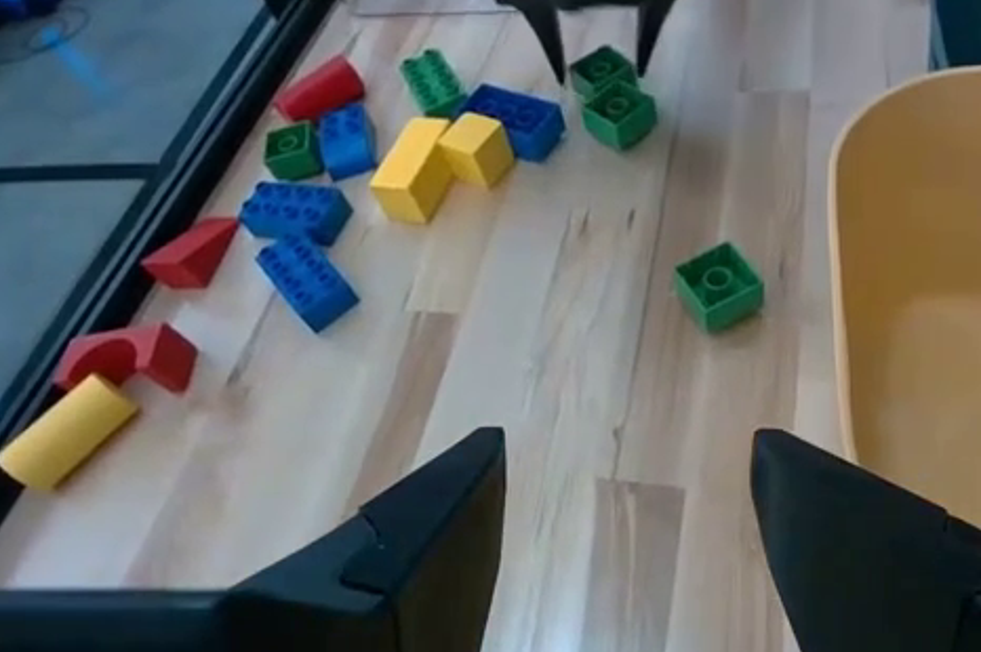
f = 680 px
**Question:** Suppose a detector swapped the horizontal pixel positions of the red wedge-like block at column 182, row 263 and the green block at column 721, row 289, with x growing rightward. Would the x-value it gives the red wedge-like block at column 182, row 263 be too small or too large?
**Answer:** too large

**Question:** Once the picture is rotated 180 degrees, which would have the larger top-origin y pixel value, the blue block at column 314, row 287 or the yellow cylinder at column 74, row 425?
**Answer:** the blue block

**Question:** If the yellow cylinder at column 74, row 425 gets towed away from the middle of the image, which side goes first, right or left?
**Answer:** left

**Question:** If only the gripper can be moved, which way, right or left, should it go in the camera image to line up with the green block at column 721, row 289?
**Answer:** right

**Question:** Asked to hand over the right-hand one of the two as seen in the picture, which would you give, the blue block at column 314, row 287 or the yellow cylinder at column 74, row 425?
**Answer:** the blue block

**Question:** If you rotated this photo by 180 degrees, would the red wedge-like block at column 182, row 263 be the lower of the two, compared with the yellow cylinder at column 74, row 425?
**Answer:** yes

